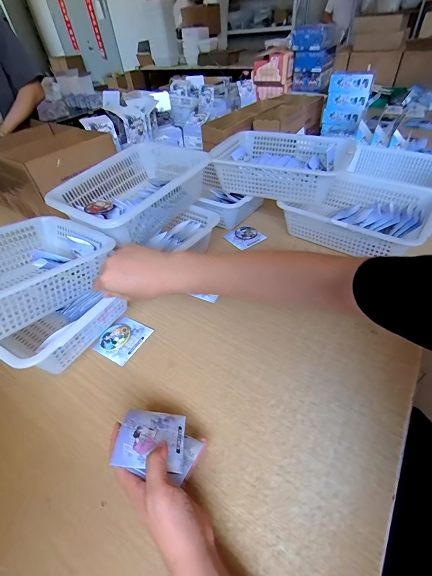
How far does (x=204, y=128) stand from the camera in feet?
3.261

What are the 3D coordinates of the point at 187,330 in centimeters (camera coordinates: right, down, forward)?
(-5.9, 8.5, 57.5)

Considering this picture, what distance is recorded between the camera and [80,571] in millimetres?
341

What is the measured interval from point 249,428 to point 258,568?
0.498ft

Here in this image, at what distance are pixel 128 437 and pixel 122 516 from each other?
10.6 centimetres

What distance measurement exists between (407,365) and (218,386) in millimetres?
330

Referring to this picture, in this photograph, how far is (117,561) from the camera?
1.134 ft

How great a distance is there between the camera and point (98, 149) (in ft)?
2.732

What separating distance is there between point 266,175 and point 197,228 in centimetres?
20.4

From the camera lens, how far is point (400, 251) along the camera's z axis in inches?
24.70

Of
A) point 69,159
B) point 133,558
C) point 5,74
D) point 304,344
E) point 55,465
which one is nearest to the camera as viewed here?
point 133,558

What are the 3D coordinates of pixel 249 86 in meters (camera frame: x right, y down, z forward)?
(0.199, -1.215, 1.674)

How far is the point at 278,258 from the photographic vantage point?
0.417m

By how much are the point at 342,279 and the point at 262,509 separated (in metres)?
0.318

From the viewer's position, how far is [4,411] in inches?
19.29

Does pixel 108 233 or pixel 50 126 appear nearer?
pixel 108 233

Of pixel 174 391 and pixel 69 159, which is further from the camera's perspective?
pixel 69 159

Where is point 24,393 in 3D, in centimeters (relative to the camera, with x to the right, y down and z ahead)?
(-34.3, 18.9, 50.8)

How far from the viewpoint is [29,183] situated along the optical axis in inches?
30.05

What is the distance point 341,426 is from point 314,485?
0.315 feet

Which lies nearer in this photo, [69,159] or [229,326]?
[229,326]

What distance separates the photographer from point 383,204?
80.4cm

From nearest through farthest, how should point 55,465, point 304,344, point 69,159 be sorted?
1. point 55,465
2. point 304,344
3. point 69,159
